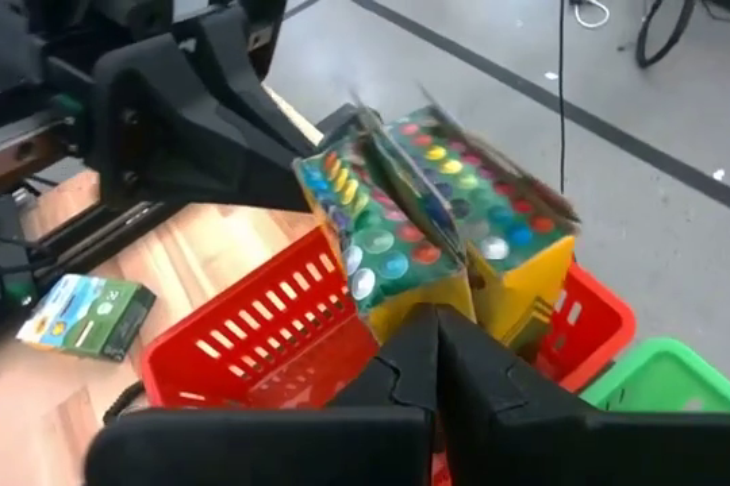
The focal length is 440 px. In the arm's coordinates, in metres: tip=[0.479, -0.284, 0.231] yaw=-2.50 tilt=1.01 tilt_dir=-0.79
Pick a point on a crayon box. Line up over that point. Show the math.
Crayon box: pixel (429, 218)
Where the gripper would land: (440, 319)
Offset right in the image ≈ 0.000 m
Offset up in the image ≈ 0.025 m
Image right, in the arm's axes = (cos(yaw), sin(yaw)) = (cos(-2.50), sin(-2.50)) = (-0.801, -0.598)
Image up, in the arm's axes = (-sin(yaw), cos(yaw)) = (0.598, -0.801)
Move = offset right * image right + offset up * image up = 0.000 * (-0.801, -0.598) + 0.025 * (0.598, -0.801) = (0.015, -0.020) m
Goal = tip + move = (0.479, -0.284) + (0.015, -0.020) = (0.494, -0.304) m
Distance to move = sqrt(0.015^2 + (-0.020)^2) = 0.025 m
Already lined up (within 0.02 m)? 0.025 >= 0.02, so no
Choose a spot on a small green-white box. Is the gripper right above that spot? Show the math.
Small green-white box: pixel (88, 313)
Where the gripper would land: (440, 319)
Offset right in the image ≈ -0.352 m
Offset up in the image ≈ 0.138 m
Image right, in the arm's axes = (cos(yaw), sin(yaw)) = (cos(-2.50), sin(-2.50)) = (-0.801, -0.598)
Image up, in the arm's axes = (-sin(yaw), cos(yaw)) = (0.598, -0.801)
Move = offset right * image right + offset up * image up = -0.352 * (-0.801, -0.598) + 0.138 * (0.598, -0.801) = (0.364, 0.100) m
Goal = tip + move = (0.479, -0.284) + (0.364, 0.100) = (0.843, -0.184) m
Distance to move = sqrt(0.364^2 + 0.100^2) = 0.377 m
Lined up (within 0.02 m)? 0.377 >= 0.02, so no
